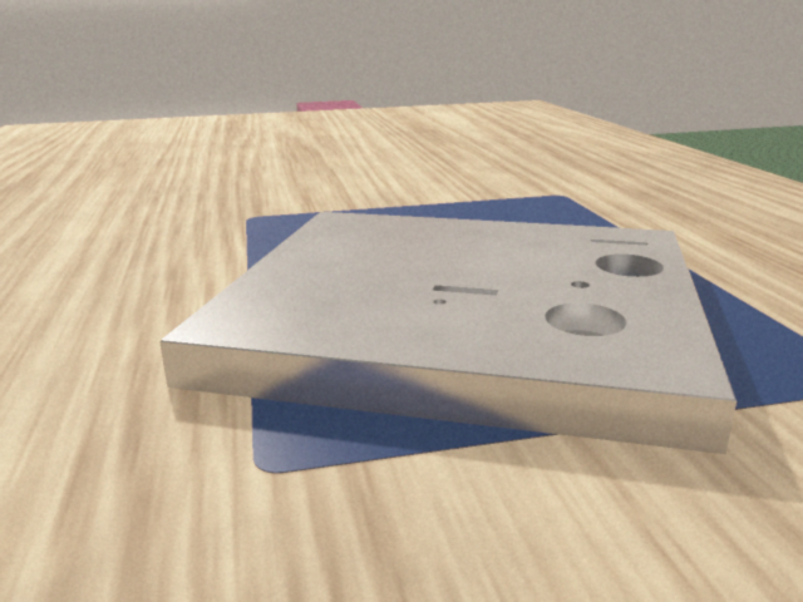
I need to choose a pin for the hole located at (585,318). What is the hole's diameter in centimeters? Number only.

3.0

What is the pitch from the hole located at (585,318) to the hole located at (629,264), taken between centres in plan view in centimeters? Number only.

6.6

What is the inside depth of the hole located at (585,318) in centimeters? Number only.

1.2

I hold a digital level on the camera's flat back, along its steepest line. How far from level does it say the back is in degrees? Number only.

67

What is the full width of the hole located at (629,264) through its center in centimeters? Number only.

3.0

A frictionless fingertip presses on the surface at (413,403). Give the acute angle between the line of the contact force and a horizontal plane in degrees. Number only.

0

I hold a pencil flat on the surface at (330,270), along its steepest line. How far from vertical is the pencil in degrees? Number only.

90

